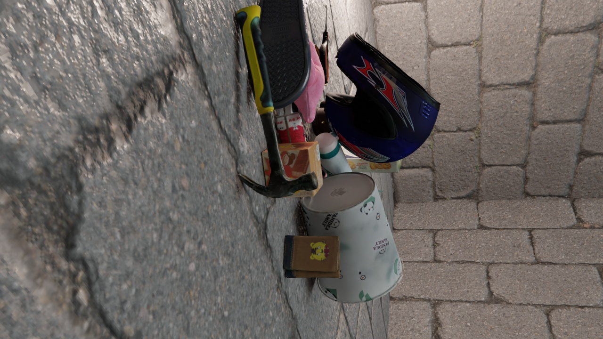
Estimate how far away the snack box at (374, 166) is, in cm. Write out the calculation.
Opposite edges: (342, 150), (401, 164)
Real size parallel to the image plane: about 17.7 cm
Size in pixels = sqrt((401 - 342)^2 + (164 - 150)^2) = 61 px
Focal length: about 430 px
Depth = focal length * real size / size in pixels = 430 * 17.7 / 61 = 124.8 cm
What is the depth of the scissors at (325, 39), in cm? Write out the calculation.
Opposite edges: (325, 5), (326, 83)
Real size parallel to the image plane: about 20.2 cm
Size in pixels = sqrt((326 - 325)^2 + (83 - 5)^2) = 78 px
Depth = focal length * real size / size in pixels = 430 * 20.2 / 78 = 111.4 cm
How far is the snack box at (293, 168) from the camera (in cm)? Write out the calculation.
Opposite edges: (263, 169), (321, 169)
Real size parallel to the image plane: about 11.4 cm
Size in pixels = 321 - 263 = 58 px
Depth = focal length * real size / size in pixels = 430 * 11.4 / 58 = 84.5 cm
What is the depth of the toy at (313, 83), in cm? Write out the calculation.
Opposite edges: (309, 41), (307, 123)
Real size parallel to the image plane: about 17.3 cm
Size in pixels = sqrt((309 - 307)^2 + (123 - 41)^2) = 82 px
Depth = focal length * real size / size in pixels = 430 * 17.3 / 82 = 90.7 cm
